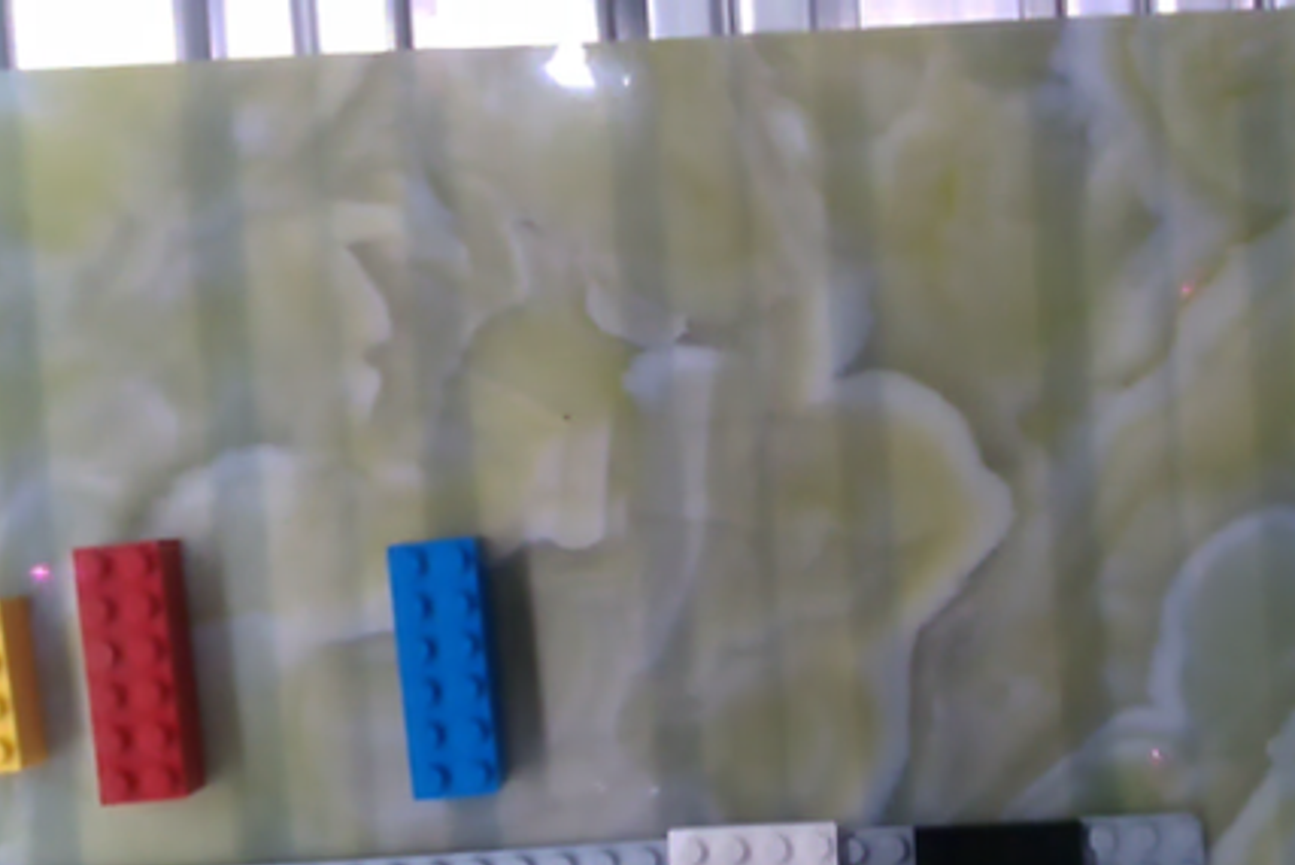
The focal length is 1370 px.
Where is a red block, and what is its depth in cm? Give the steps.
Position in the image: (134, 611)
Edge pixels: (125, 543), (154, 800)
Apparent size = √((154 - 125)² + (800 - 543)²) = 259 px
Physical size ≈ 4.7 cm
Distance = focal length · physical size / apparent size = 1370 · 4.7 / 259 = 24.9 cm
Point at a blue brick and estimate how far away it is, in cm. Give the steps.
Position in the image: (444, 632)
Edge pixels: (433, 541), (460, 798)
Apparent size = √((460 - 433)² + (798 - 541)²) = 258 px
Physical size ≈ 4.8 cm
Distance = focal length · physical size / apparent size = 1370 · 4.8 / 258 = 25.5 cm
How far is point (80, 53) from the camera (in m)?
0.259
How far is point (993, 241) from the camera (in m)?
0.262
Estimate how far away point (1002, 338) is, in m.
0.263
